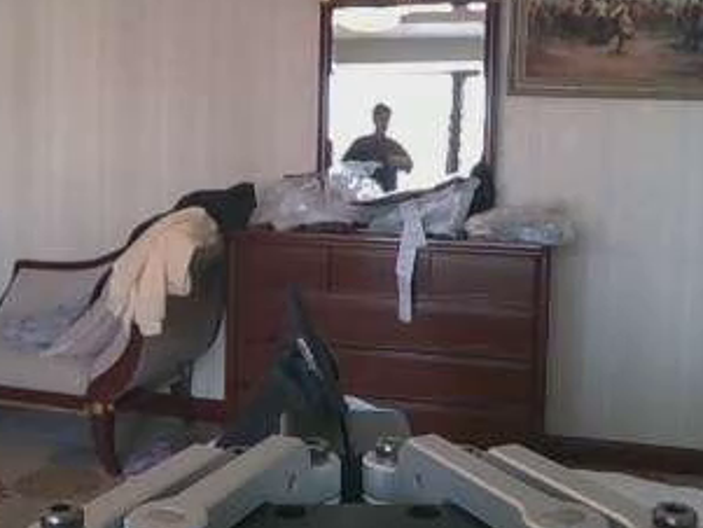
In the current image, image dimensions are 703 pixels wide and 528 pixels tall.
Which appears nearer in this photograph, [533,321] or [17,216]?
[533,321]

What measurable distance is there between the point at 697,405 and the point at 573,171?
99.3 centimetres

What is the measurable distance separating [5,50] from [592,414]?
3017 millimetres

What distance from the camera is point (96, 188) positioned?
4060mm

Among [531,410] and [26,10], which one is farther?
[26,10]

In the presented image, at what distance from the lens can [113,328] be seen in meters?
3.313

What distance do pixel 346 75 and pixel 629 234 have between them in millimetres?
1256

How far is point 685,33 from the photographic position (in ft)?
11.124

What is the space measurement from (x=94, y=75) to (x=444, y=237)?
1818 millimetres

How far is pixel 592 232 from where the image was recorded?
3569mm

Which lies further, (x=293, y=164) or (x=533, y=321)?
(x=293, y=164)

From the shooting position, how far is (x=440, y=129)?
360.8 centimetres

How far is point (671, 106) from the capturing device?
344.6 cm

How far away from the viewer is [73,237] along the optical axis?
412.0 centimetres

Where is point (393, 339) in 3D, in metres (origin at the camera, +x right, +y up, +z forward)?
(0.146, -0.267, 3.288)

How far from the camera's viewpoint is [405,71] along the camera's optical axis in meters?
3.612

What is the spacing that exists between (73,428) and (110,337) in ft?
2.251

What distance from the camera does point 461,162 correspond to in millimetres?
3603

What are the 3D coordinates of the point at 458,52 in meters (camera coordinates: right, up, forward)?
(0.416, 0.824, 3.555)

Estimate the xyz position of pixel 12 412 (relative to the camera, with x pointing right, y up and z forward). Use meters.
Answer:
(-1.485, -0.652, 3.956)

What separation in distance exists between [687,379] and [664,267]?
43.3 centimetres
